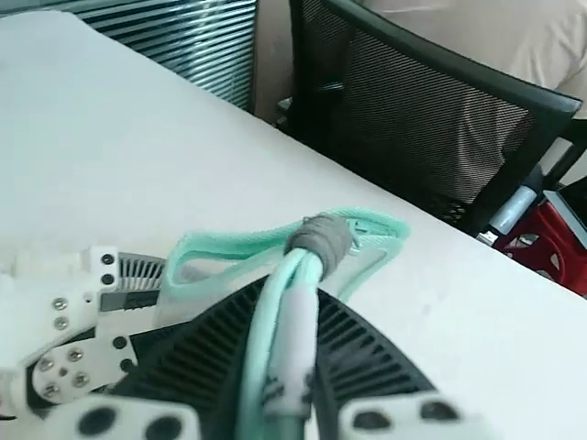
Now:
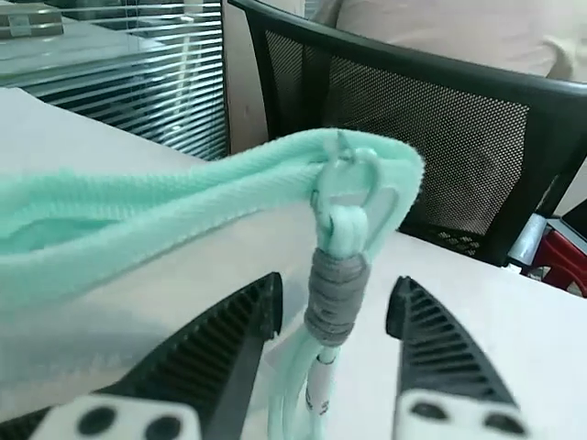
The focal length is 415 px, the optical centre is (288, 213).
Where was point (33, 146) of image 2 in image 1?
[92, 78]
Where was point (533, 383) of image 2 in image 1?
[469, 325]
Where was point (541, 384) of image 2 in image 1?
[475, 326]
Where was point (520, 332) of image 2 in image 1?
[471, 286]
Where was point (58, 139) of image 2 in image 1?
[112, 74]
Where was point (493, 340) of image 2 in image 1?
[447, 289]
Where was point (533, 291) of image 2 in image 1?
[492, 256]
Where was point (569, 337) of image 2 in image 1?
[509, 296]
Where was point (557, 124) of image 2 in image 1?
[545, 119]
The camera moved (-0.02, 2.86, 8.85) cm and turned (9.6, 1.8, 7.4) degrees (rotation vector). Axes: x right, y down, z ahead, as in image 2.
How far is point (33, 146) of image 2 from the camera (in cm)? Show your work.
Match in image 1: (92, 78)
Lens distortion: small
With the camera's turn undone = (92, 78) rotated by (-9.6, -1.8, -7.4) degrees = (72, 176)
Parallax in x = 72 - 33 = 39 px
Pixels from centre = 72 - 288 = -216 px
Depth = (focal length × move right - pixels from centre × move ahead) / parallax = (415 × (-0.02) - (-216) × 8.85) / 39 = (-8.3 - (-1911.6)) / 39 = 1903.3 / 39 = 48.8 cm
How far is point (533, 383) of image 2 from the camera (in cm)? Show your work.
Match in image 1: (469, 325)
Lens distortion: small
With the camera's turn undone = (469, 325) rotated by (-9.6, -1.8, -7.4) degrees = (481, 376)
Parallax in x = 481 - 533 = -52 px
Pixels from centre = 481 - 288 = 193 px
Depth = (focal length × move right - pixels from centre × move ahead) / parallax = (415 × (-0.02) - 193 × 8.85) / (-52) = (-8.3 - 1708.05) / (-52) = -1716.35 / (-52) = 33.0 cm
